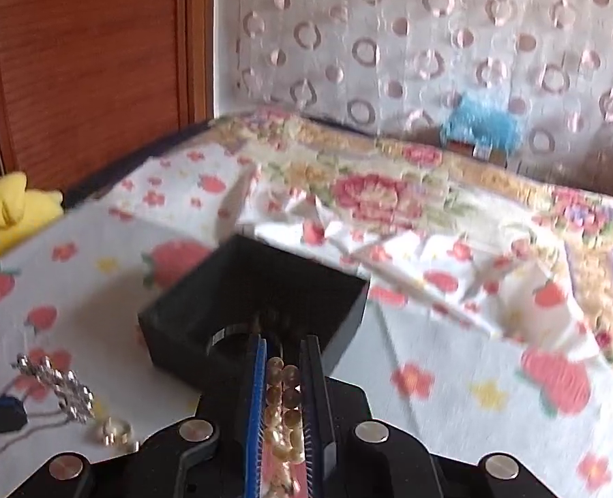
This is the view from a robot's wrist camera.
Along the viewing direction, how far away is the spot at pixel (538, 71)? Give it in cm. Answer: around 165.2 centimeters
What's the z-distance of the spot at pixel (58, 430) from the camera? Give it in cm. Answer: around 24.9 centimeters
Find how much deeper the spot at pixel (243, 91) is than the spot at pixel (407, 460) in this image. Give it in cm. Answer: around 225.4 centimeters
Would the spot at pixel (434, 135) be farther from the viewpoint than the spot at pixel (40, 146)? Answer: yes
Tell me how far it is between the spot at pixel (407, 460) and the spot at pixel (243, 91). Give it in cm. Answer: around 248.1 centimeters
Estimate the distance from the camera to the spot at pixel (155, 371). Give it in cm. Answer: around 30.8 centimeters
